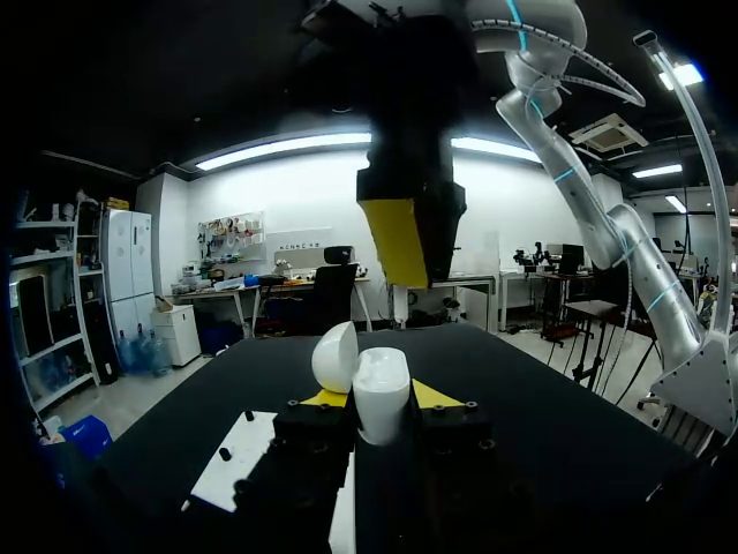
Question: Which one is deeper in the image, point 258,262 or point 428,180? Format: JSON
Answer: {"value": "point 258,262"}

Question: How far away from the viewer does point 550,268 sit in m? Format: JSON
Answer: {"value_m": 2.66}

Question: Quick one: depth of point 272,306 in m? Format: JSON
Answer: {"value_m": 2.43}

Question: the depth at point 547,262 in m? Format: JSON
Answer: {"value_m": 2.85}

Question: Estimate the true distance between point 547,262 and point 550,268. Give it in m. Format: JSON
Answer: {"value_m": 0.23}

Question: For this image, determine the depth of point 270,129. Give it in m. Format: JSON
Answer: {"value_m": 2.32}

